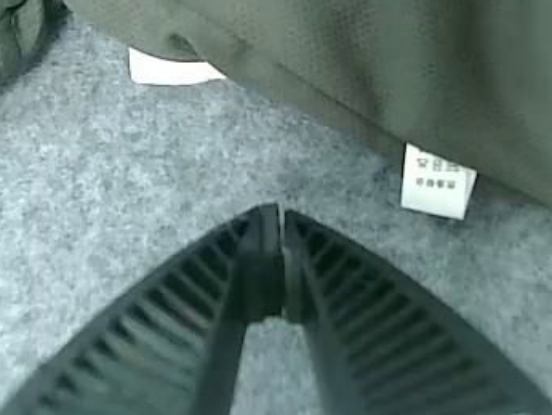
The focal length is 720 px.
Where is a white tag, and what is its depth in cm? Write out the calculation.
Position in the image: (437, 180)
Edges: (401, 175), (471, 192)
Size in the image = √((471 - 401)² + (192 - 175)²) = 72 px
Physical size ≈ 1.6 cm
Depth = focal length × physical size / size in the image = 720 × 1.6 / 72 = 16.0 cm
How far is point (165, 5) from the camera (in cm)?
15.4
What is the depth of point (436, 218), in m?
0.162
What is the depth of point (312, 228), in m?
0.127
